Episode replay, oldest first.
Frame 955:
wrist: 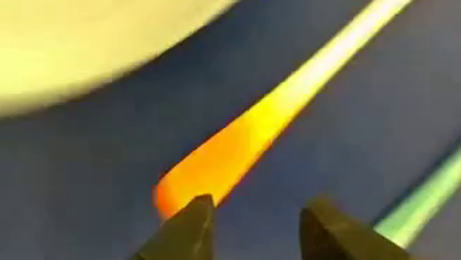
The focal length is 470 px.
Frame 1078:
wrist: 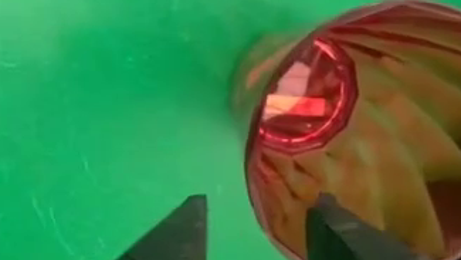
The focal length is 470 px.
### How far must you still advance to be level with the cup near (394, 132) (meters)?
roughly 0.051 m

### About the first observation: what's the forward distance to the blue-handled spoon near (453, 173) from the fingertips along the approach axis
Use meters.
roughly 0.050 m

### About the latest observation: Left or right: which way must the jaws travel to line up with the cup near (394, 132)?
right

